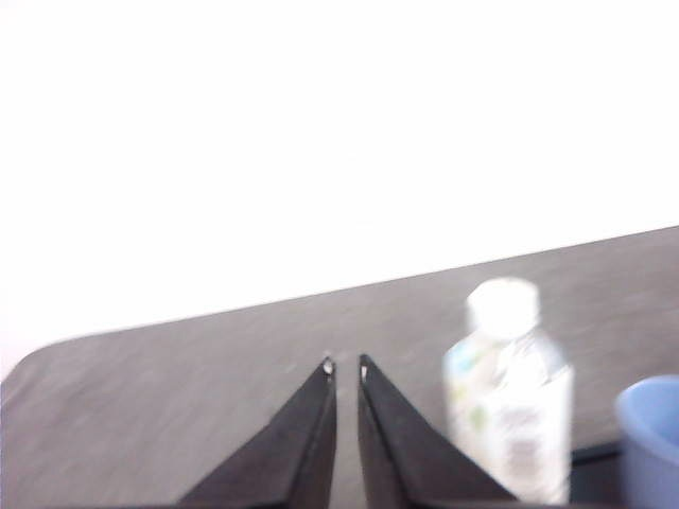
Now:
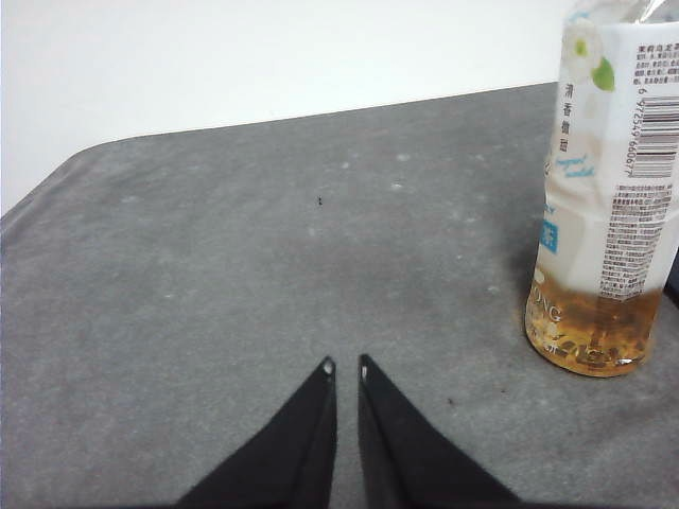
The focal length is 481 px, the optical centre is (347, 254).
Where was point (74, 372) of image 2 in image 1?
out of view
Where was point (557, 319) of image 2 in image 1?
out of view
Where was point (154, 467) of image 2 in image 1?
out of view
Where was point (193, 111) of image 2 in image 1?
[143, 310]
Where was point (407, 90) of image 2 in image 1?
[342, 279]
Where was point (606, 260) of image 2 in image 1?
out of view
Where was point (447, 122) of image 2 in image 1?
[378, 313]
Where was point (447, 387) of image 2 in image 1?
out of view
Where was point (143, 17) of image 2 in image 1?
[99, 236]
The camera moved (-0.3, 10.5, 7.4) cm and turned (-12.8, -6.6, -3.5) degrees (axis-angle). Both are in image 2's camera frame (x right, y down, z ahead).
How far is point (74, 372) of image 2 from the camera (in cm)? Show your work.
Match in image 1: out of view, so can't triangulate
Depth by eye ≈ 31.8 cm
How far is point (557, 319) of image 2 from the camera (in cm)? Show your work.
Match in image 1: out of view, so can't triangulate
Depth by eye ≈ 26.3 cm
